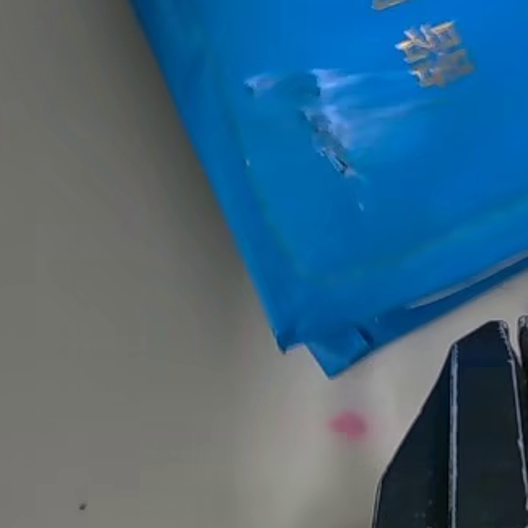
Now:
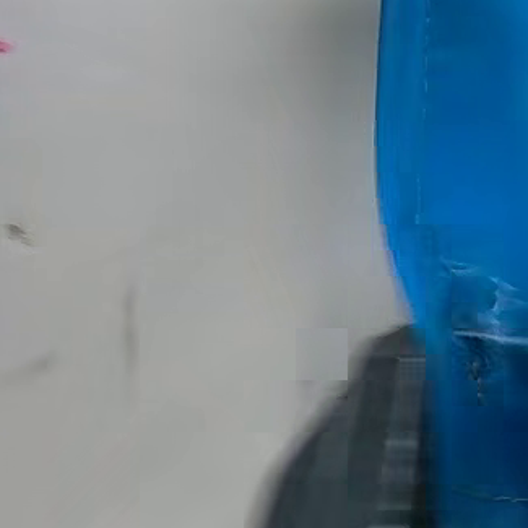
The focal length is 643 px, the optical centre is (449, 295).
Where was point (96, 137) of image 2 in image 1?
out of view
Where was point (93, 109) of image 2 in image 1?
out of view
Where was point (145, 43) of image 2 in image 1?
out of view
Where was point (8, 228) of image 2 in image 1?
out of view
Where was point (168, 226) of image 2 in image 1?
out of view
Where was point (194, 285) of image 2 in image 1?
out of view
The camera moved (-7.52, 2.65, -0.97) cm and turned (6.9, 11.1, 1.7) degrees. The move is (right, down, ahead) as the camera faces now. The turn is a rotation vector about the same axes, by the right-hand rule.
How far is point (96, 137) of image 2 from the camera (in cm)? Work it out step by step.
Match in image 1: out of view, so can't triangulate
Depth ≈ 10.5 cm
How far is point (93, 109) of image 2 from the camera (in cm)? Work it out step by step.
Match in image 1: out of view, so can't triangulate
Depth ≈ 10.7 cm
